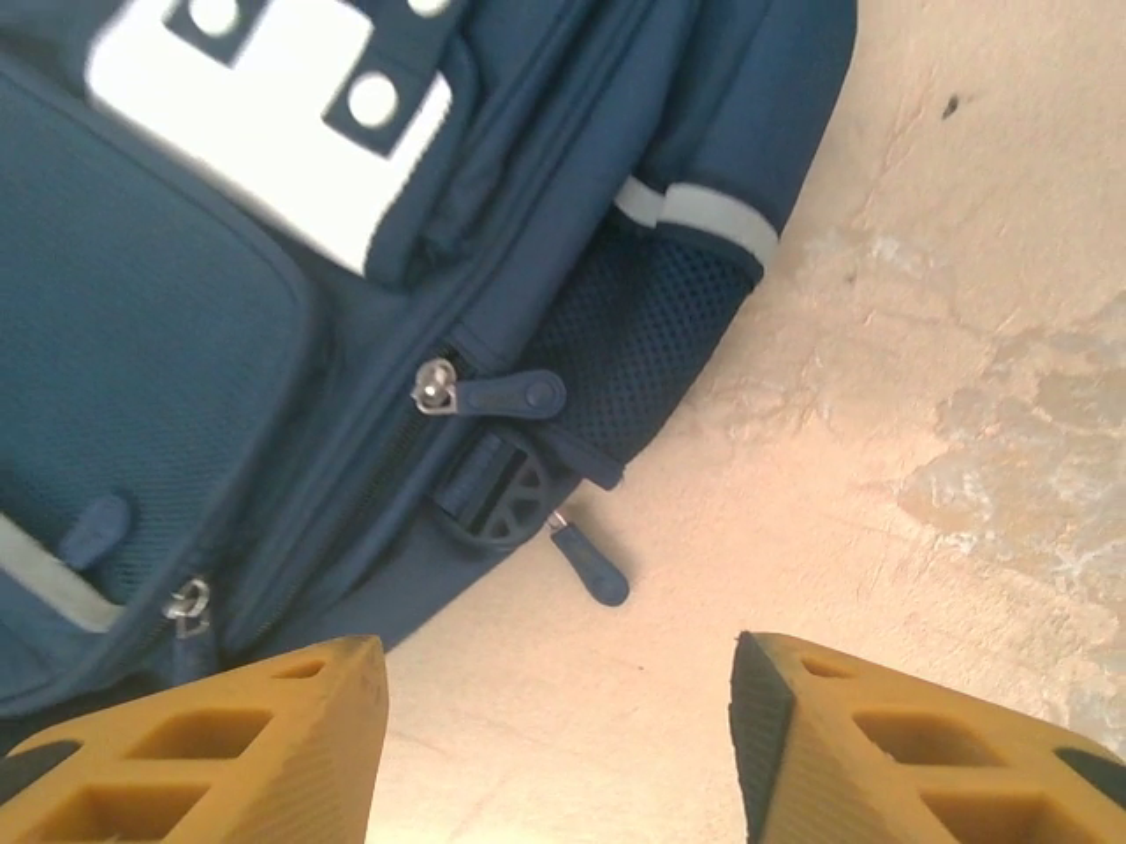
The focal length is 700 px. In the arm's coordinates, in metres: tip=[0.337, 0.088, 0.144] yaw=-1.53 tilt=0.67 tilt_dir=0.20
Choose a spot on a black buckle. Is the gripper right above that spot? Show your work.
Black buckle: at (489, 494)
Where the gripper would land: (618, 601)
Error right in the picture ≈ -0.031 m
Error up in the picture ≈ 0.030 m
Picture right, in the arm's axes = (cos(yaw), sin(yaw)) = (cos(-1.53), sin(-1.53)) = (0.041, -0.999)
Picture up, in the arm's axes = (-sin(yaw), cos(yaw)) = (0.999, 0.041)
Move = error right * picture right + error up * picture up = -0.031 * (0.041, -0.999) + 0.030 * (0.999, 0.041) = (0.029, 0.032) m
New position = tip + move = (0.337, 0.088) + (0.029, 0.032) = (0.366, 0.120) m
Length of the move = sqrt(0.029^2 + 0.032^2) = 0.043 m
Lined up (within 0.02 m)? 0.043 >= 0.02, so no
